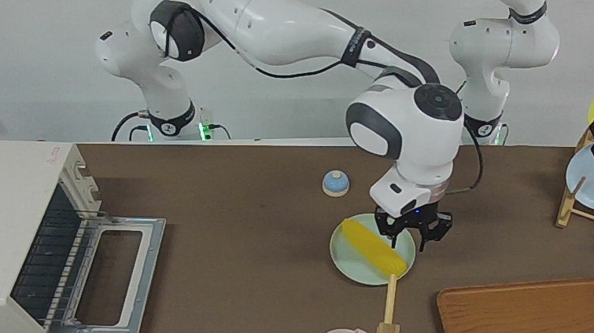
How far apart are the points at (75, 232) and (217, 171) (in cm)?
34.8
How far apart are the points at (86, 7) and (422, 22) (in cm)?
110.1
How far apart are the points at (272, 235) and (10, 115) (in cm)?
144.4
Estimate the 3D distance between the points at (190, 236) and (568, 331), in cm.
80.7
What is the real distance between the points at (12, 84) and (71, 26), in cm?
36.9
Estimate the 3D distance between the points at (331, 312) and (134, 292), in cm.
38.9
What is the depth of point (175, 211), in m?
1.111
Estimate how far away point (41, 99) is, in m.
1.829
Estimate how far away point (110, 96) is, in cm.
184.0
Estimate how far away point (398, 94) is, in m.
0.706
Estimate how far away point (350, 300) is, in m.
0.988
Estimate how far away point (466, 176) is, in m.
1.194
